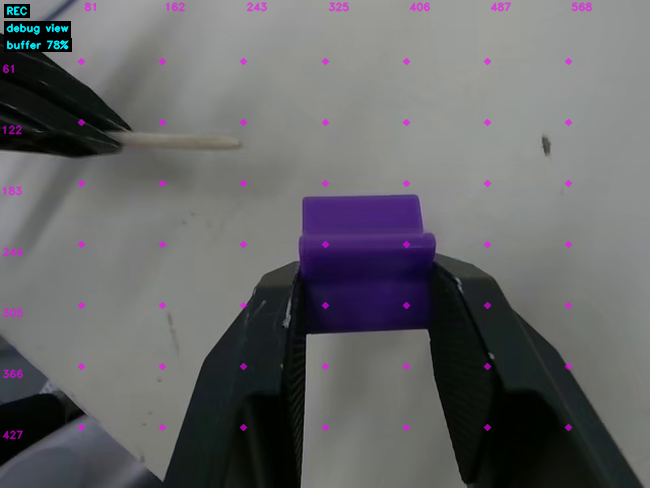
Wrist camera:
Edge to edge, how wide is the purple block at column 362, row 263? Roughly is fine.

3cm

